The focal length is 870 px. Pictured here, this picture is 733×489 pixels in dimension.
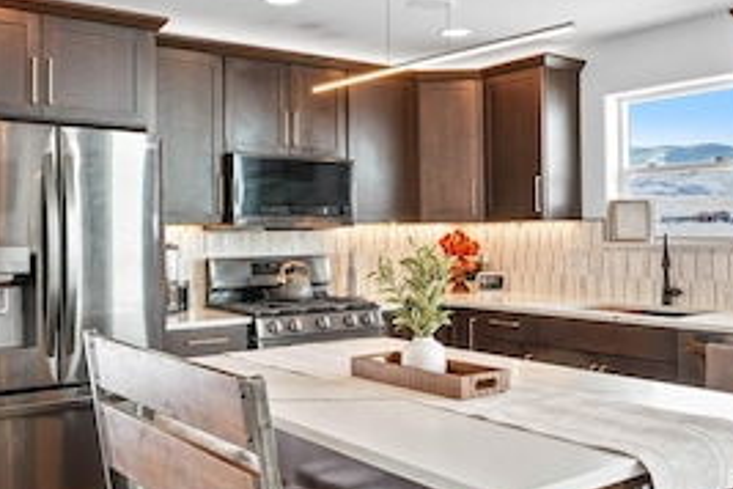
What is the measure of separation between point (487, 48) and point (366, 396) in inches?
42.8

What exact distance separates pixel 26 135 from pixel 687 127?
3.29 metres

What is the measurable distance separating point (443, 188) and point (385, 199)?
38 centimetres

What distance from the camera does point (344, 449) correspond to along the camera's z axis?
6.00 ft

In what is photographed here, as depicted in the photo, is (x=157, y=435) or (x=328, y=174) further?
(x=328, y=174)

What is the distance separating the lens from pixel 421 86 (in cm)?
559

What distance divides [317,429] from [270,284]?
342 cm

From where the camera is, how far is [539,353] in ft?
15.1

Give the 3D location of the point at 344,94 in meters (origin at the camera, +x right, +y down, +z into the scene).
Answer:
(-0.11, -0.91, 5.32)

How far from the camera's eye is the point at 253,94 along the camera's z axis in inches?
197

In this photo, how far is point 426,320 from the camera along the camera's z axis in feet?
7.81

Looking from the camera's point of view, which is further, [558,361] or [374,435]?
[558,361]

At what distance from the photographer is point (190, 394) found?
1.73m

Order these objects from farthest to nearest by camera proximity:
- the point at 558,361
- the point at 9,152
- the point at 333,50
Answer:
the point at 333,50 → the point at 558,361 → the point at 9,152

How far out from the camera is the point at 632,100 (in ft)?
16.3

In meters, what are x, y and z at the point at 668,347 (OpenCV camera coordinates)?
(1.41, 0.48, 3.92)

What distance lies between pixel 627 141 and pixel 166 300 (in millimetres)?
2732

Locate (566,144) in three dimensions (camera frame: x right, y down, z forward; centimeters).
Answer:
(122, -61, 516)

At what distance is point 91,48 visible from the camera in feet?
13.4

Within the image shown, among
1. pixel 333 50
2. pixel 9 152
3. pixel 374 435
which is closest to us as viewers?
pixel 374 435

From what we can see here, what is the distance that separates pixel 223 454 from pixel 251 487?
266 mm

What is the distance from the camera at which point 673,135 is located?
4727mm

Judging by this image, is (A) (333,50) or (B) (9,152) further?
(A) (333,50)
